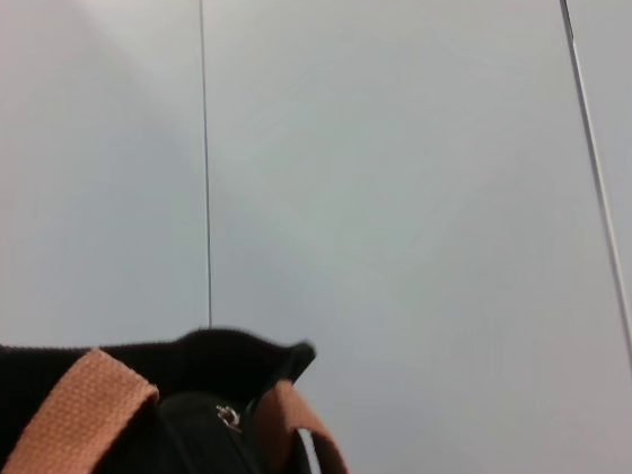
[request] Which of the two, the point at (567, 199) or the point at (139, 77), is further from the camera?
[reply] point at (139, 77)
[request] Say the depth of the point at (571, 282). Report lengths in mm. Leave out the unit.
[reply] 529
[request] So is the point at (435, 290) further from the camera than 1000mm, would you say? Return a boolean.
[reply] False
